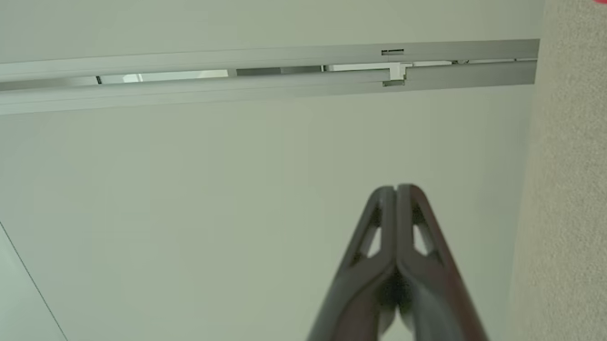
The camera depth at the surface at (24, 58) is 670 mm.
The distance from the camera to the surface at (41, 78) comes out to 672 mm.
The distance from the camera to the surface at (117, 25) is 636 mm.
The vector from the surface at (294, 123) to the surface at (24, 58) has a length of 376 mm.
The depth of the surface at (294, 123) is 677 mm.
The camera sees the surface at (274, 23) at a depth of 610 mm.
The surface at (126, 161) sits 729 mm from the camera.
